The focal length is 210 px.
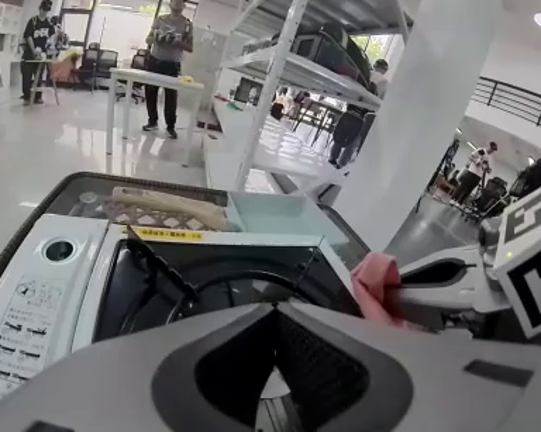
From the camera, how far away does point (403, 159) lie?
0.671 metres

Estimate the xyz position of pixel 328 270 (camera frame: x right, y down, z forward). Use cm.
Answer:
(6.5, 6.2, 23.0)

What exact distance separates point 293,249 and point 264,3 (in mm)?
1572

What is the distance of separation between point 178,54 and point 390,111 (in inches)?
105.97

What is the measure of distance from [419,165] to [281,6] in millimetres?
1251

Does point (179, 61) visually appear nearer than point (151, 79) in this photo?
No

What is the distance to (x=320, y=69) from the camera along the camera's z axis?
646mm

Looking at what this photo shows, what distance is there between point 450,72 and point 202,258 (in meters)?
0.903

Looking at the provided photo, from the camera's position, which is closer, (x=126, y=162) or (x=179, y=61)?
(x=126, y=162)

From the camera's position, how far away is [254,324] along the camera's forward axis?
88 mm

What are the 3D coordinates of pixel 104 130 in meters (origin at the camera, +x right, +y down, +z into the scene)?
(-2.055, -1.029, 2.116)

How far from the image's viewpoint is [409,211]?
836 millimetres

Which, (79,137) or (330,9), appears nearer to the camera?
(330,9)

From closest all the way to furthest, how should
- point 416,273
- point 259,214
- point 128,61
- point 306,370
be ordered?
1. point 306,370
2. point 416,273
3. point 259,214
4. point 128,61

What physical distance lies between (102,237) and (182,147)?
99.43 inches

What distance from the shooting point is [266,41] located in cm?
112.3

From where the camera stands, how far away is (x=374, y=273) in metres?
0.180

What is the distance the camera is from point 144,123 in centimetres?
267.5

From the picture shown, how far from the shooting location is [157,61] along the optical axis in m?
2.029

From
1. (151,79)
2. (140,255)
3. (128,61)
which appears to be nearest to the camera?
(140,255)

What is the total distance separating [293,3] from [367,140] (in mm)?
567

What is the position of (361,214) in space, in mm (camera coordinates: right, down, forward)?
(370, -3, 828)

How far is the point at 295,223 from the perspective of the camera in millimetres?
456
